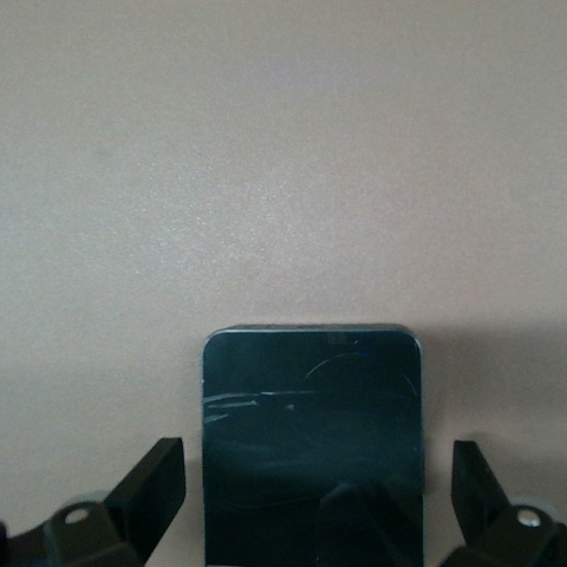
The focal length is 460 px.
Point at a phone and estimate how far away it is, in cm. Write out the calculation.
Position in the image: (314, 419)
Edges: (203, 445), (422, 445)
Size in the image = 422 - 203 = 219 px
Actual size ≈ 7.1 cm
Distance from the camera = focal length × actual size / size in the image = 460 × 7.1 / 219 = 14.9 cm
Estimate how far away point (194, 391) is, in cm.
16.4
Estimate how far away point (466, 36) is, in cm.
16.3
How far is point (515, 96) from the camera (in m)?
0.162
